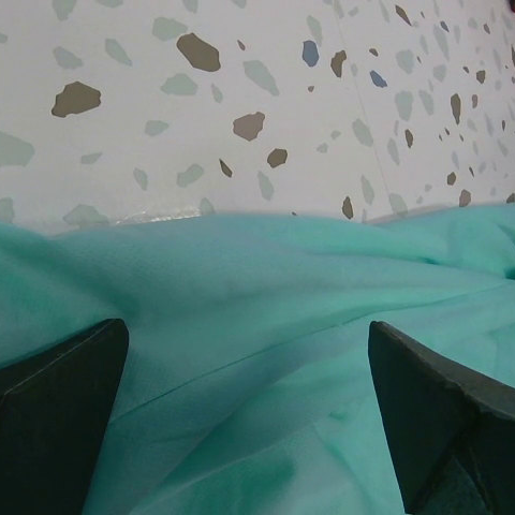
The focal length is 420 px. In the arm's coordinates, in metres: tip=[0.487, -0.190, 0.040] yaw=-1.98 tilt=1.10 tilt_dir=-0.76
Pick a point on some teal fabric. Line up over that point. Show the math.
Teal fabric: pixel (246, 413)
Where the gripper would land: (216, 329)
Error right in the image ≈ 0.014 m
Error up in the image ≈ -0.034 m
Image right, in the arm's axes = (cos(yaw), sin(yaw)) = (cos(-1.98), sin(-1.98)) = (-0.398, -0.917)
Image up, in the arm's axes = (-sin(yaw), cos(yaw)) = (0.917, -0.398)
Move = error right * image right + error up * image up = 0.014 * (-0.398, -0.917) + (-0.034) * (0.917, -0.398) = (-0.037, 0.001) m
New position = tip + move = (0.487, -0.190) + (-0.037, 0.001) = (0.450, -0.189) m
Distance to move = sqrt((-0.037)^2 + 0.001^2) = 0.037 m
Lined up before moving (within 0.02 m)? 0.037 >= 0.02, so no
